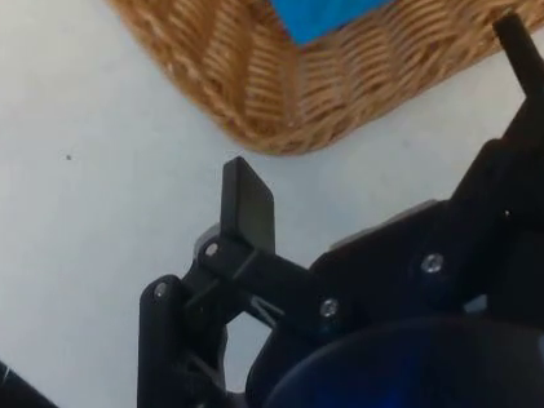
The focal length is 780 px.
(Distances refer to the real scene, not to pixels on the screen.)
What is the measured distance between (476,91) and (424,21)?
7.4cm

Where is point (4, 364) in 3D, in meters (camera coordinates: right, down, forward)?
(-0.187, 0.112, 0.545)

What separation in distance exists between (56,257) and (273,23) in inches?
8.30

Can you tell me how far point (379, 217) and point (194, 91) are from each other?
0.152 m

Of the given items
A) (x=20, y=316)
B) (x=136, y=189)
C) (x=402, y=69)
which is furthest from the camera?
(x=20, y=316)

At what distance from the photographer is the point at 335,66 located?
36.2 cm

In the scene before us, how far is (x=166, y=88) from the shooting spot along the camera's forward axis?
41.1 centimetres

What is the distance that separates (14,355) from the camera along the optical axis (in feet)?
1.768

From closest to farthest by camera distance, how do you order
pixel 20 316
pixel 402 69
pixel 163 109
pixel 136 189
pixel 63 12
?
pixel 402 69
pixel 63 12
pixel 163 109
pixel 136 189
pixel 20 316

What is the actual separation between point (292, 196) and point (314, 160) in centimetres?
2.7

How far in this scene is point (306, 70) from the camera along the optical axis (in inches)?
14.59

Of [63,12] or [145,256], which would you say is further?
[145,256]

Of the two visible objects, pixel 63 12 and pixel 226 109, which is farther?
pixel 63 12

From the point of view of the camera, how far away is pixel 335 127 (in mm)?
350

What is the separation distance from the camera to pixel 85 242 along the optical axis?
0.475 metres

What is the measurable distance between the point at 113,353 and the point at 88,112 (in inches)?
7.26

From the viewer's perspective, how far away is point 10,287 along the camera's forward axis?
19.73 inches

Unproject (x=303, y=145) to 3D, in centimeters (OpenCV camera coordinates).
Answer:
(1.4, -2.7, 35.6)

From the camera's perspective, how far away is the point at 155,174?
443 millimetres

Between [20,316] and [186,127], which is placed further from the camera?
[20,316]

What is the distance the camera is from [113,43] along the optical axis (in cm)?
39.8

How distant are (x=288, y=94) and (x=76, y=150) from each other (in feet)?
0.452

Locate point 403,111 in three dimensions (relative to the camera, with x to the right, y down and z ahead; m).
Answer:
(0.068, -0.048, 0.408)
